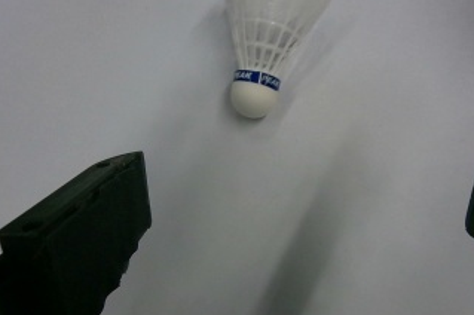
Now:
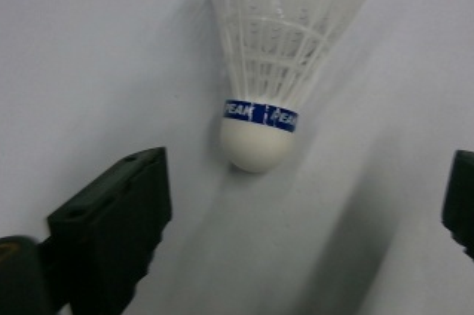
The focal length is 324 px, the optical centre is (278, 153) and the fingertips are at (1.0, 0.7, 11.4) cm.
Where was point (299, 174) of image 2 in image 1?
[282, 123]
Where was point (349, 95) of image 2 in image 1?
[318, 74]
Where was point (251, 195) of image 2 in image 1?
[249, 139]
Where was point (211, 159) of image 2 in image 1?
[225, 116]
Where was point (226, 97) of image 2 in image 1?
[235, 69]
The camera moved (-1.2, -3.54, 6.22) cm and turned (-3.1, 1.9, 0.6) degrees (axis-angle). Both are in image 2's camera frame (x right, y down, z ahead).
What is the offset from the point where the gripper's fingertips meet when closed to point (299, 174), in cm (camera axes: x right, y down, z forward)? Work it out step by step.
Match in image 1: (282, 123)
Lens distortion: small
With the camera's turn undone = (282, 123) rotated by (3.1, -1.9, -0.6) degrees = (271, 105)
Parallax in y = 105 - 174 = -69 px
Pixels from centre = 105 - 153 = -48 px
Depth = (focal length * move down - pixels from centre * move ahead) / parallax = (324 * (-3.54) - (-48) * 6.22) / (-69) = (-1146.96 - (-298.56)) / (-69) = -848.4 / (-69) = 12.3 cm
Right of the camera = (x - centre x) * depth / focal length = (299 - 278) * 12.3 / 324 = 0.8 cm
Down from the camera = (y - centre y) * depth / focal length = (174 - 153) * 12.3 / 324 = 0.8 cm
Offset = (right, down, depth) - fingertips = (0.8, 0.8, 12.3) - (1.0, 0.7, 11.4) = (-0.2, 0.1, 0.9) cm
Would the fingertips close on that exact spot? maybe
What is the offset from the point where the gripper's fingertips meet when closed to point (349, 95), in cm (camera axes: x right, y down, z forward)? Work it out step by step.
Match in image 1: (318, 74)
Lens distortion: small
With the camera's turn undone = (318, 74) rotated by (3.1, -1.9, -0.6) degrees = (307, 55)
Parallax in x = 307 - 349 = -42 px
Pixels from centre = 307 - 278 = 29 px
Depth = (focal length * move right - pixels from centre * move ahead) / parallax = (324 * (-1.2) - 29 * 6.22) / (-42) = (-388.8 - 180.38) / (-42) = -569.18 / (-42) = 13.6 cm
Right of the camera = (x - centre x) * depth / focal length = (349 - 278) * 13.6 / 324 = 3.0 cm
Down from the camera = (y - centre y) * depth / focal length = (95 - 153) * 13.6 / 324 = -2.4 cm
Offset = (right, down, depth) - fingertips = (3.0, -2.4, 13.6) - (1.0, 0.7, 11.4) = (2.0, -3.1, 2.2) cm
Would the fingertips close on that exact spot? no
